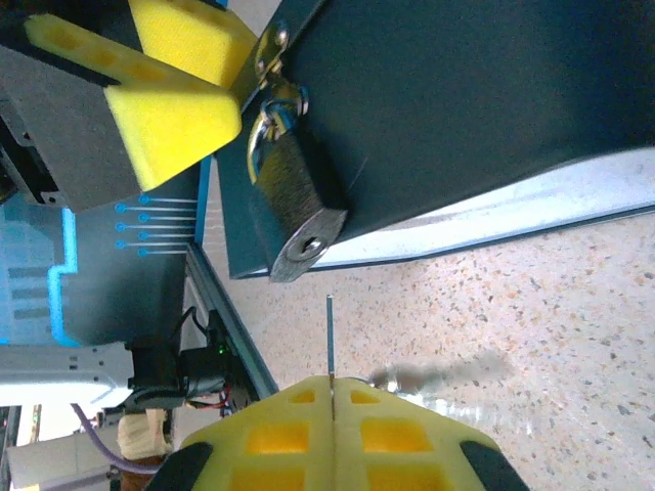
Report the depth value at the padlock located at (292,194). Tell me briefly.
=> About 3.9in from the camera.
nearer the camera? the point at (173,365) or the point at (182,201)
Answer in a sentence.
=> The point at (173,365) is closer.
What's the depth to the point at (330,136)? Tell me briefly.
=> Somewhere near 4.0in.
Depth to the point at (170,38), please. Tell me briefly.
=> Somewhere near 6.3in.
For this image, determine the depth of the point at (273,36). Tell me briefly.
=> Estimated at 4.7in.
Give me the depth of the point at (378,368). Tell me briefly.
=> Estimated at 11.5in.
